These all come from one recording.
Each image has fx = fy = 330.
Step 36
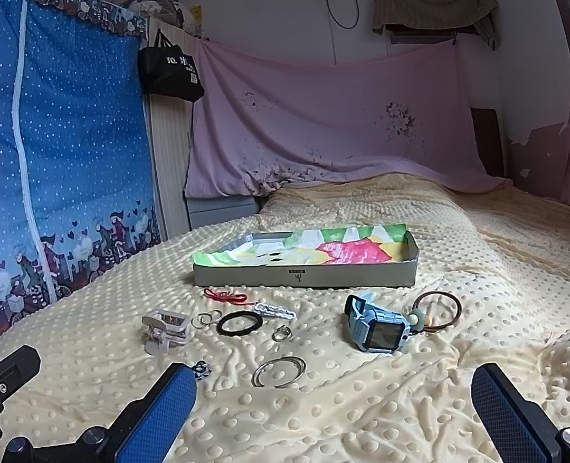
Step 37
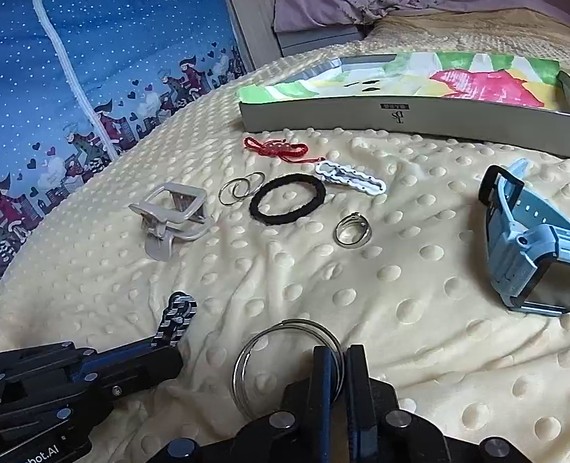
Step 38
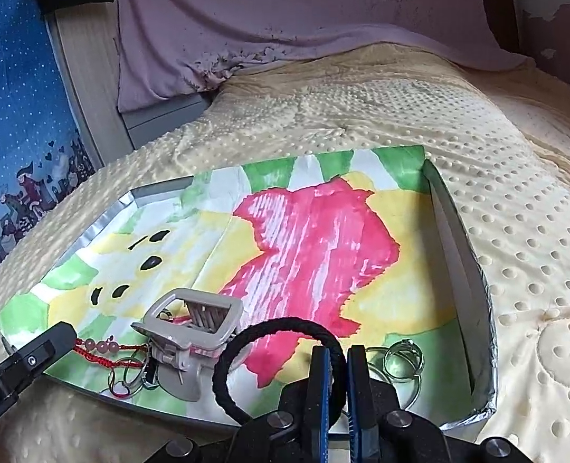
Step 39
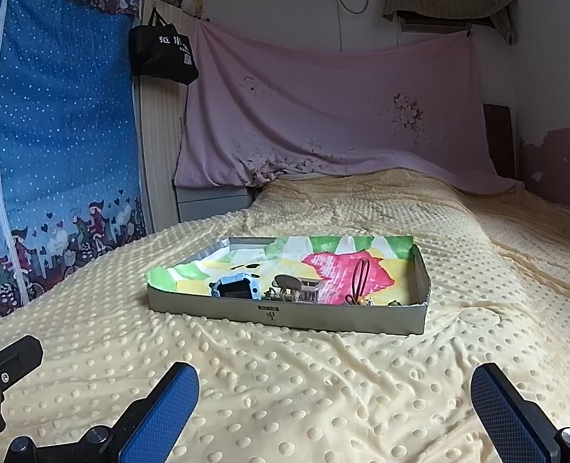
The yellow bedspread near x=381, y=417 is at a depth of 0.2 meters.
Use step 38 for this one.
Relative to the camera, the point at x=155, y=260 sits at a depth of 0.3 meters.
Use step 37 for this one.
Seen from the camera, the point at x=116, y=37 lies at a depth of 0.8 meters.
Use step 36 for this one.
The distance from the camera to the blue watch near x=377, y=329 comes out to 0.3 meters.
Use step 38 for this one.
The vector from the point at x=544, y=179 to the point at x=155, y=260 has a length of 0.4 meters.
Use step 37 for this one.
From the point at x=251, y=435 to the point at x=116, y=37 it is 1.1 meters.
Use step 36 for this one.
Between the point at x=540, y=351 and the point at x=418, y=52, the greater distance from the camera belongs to the point at x=418, y=52.
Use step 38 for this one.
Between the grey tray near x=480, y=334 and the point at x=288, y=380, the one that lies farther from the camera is the point at x=288, y=380.
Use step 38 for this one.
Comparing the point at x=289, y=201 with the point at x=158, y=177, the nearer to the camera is the point at x=289, y=201.
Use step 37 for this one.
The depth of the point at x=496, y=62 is 0.3 meters.
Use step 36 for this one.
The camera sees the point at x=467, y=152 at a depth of 1.7 meters.
